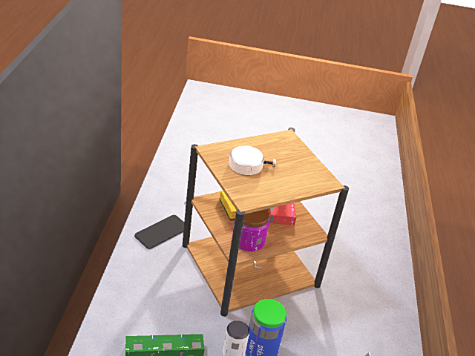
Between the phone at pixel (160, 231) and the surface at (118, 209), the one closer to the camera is the phone at pixel (160, 231).
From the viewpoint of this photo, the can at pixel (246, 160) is 1.5 m away.
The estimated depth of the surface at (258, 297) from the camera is 1.7 m.
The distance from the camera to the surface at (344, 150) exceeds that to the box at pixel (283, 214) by 0.7 m.
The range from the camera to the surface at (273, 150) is 1.6 m.
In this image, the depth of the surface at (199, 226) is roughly 1.9 m.
